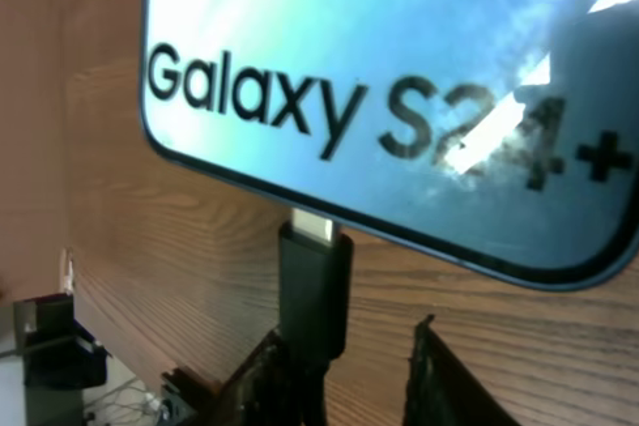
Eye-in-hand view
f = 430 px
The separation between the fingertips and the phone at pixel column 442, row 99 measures 6.7cm.
